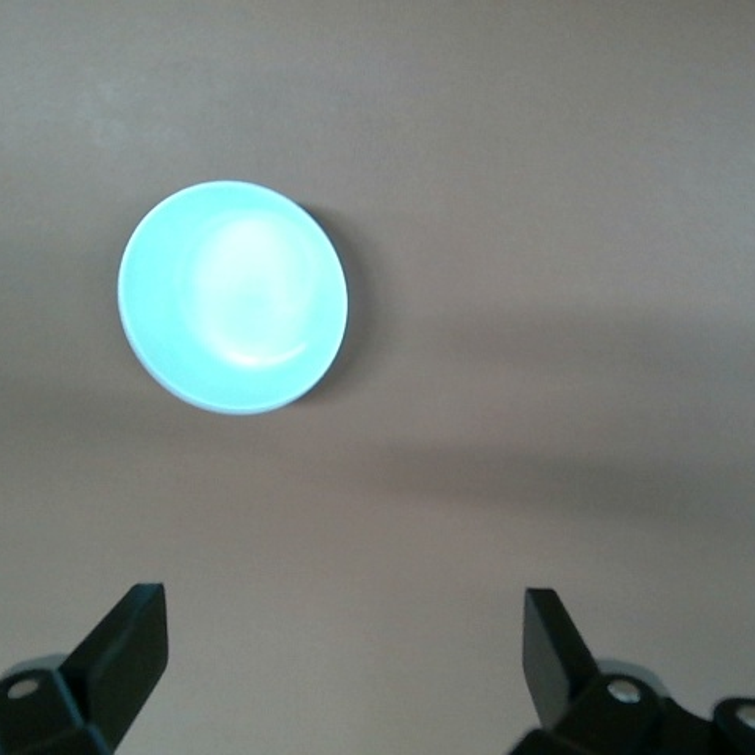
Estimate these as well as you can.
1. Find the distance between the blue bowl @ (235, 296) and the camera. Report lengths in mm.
I'd say 351 millimetres.
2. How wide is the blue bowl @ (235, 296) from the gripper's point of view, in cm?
roughly 11.9 centimetres
